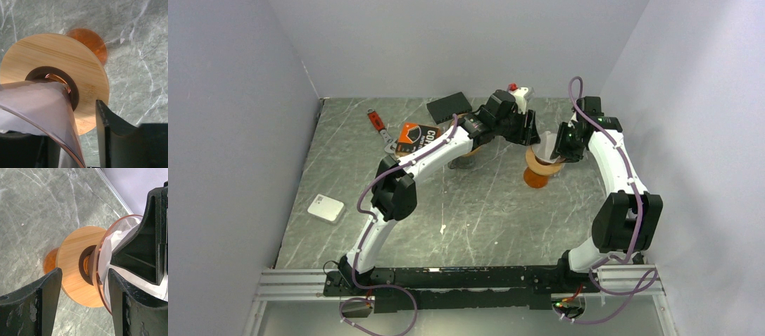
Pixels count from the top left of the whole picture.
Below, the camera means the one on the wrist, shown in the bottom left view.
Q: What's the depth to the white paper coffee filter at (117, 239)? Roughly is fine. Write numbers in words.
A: Fourteen centimetres.
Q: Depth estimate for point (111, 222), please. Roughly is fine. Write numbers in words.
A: Forty-three centimetres.
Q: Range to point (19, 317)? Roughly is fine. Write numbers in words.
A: Six centimetres.
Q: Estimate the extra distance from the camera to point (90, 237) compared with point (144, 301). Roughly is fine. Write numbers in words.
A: Sixteen centimetres.
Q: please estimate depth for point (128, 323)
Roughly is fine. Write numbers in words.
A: Seven centimetres.
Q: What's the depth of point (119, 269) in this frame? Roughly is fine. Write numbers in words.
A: Fifteen centimetres.
